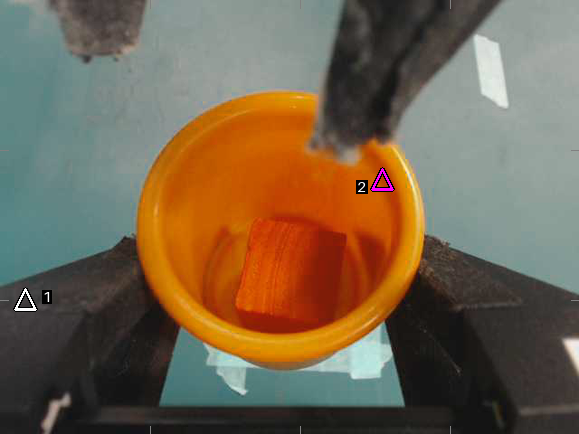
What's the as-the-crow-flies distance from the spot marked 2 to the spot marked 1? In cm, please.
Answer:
roughly 7.2 cm
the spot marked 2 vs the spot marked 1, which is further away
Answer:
the spot marked 2
